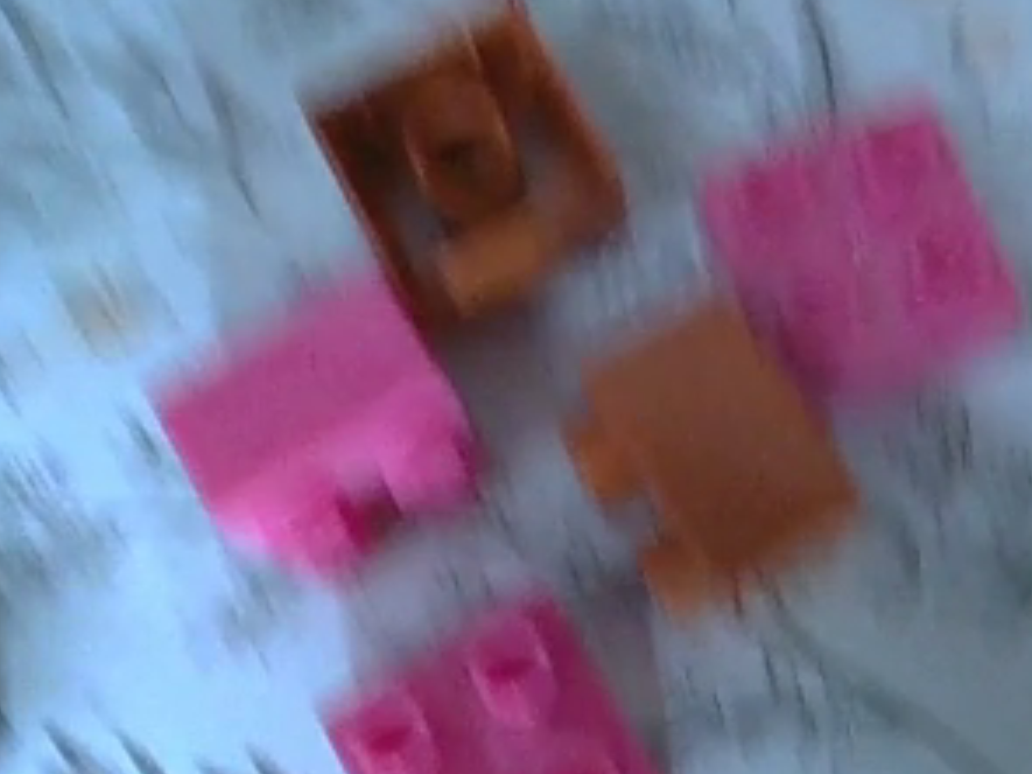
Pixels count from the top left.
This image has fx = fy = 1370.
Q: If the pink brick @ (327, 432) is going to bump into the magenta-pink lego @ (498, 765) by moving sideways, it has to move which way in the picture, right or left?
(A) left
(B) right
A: (B) right
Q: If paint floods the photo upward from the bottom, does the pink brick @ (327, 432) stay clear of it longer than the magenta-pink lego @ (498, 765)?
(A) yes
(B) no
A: (A) yes
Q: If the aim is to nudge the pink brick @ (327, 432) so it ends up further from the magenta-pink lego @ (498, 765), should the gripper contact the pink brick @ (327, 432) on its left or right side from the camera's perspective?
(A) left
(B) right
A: (B) right
